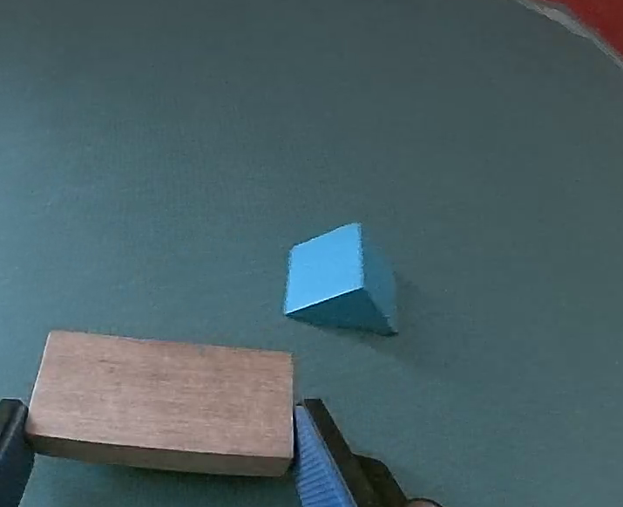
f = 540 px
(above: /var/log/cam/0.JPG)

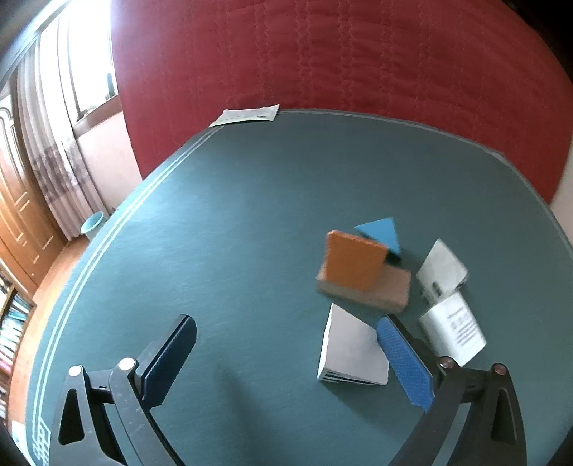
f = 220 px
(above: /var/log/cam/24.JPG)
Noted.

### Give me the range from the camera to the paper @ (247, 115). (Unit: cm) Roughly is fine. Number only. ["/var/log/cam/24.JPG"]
47

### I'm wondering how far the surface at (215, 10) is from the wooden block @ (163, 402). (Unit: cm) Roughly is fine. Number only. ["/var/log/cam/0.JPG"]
25

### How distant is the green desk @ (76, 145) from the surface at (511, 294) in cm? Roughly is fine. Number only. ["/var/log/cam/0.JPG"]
17

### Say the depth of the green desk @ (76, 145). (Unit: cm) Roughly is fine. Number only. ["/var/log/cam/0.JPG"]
19

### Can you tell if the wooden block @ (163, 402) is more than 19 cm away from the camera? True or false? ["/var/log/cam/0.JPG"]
False.

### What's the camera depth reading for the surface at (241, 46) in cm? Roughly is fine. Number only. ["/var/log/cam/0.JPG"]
26

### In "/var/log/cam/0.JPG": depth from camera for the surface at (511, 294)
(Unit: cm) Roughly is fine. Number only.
19

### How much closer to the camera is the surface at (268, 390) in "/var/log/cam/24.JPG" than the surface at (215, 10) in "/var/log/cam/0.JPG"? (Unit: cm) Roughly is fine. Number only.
17

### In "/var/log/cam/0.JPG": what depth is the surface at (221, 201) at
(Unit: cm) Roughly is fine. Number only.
18

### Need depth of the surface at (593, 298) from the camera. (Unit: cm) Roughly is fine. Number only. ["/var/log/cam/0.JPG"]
20

